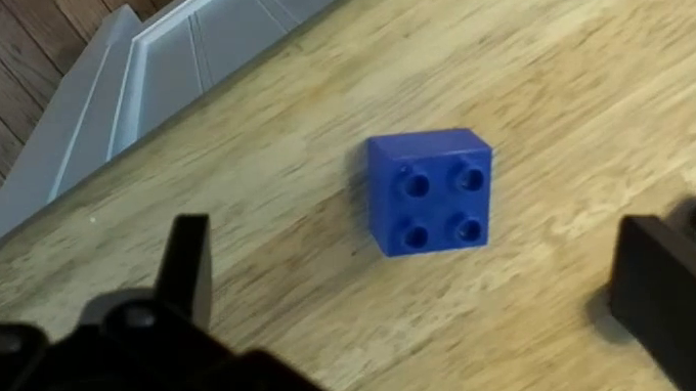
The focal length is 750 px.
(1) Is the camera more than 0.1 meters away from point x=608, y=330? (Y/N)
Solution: Y
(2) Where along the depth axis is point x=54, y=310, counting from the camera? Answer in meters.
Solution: 0.217 meters
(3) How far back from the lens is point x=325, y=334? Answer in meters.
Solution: 0.248 meters
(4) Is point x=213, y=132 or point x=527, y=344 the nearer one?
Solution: Point x=213, y=132
